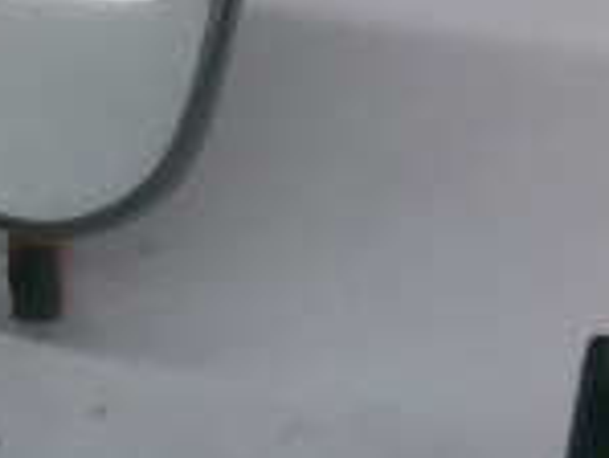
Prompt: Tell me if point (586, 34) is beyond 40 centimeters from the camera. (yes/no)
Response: no

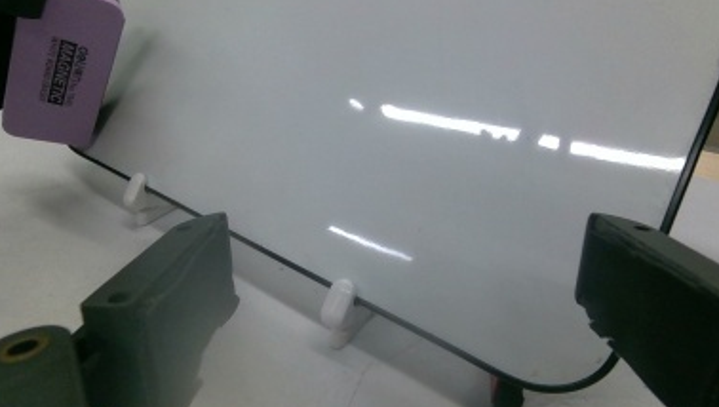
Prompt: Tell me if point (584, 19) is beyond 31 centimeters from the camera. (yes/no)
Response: no

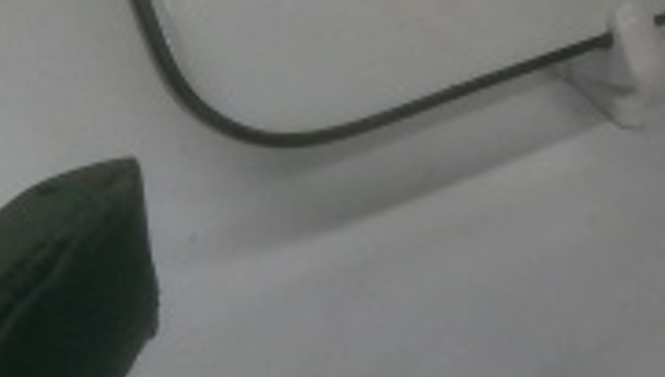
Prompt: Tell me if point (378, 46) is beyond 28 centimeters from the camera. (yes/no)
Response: no

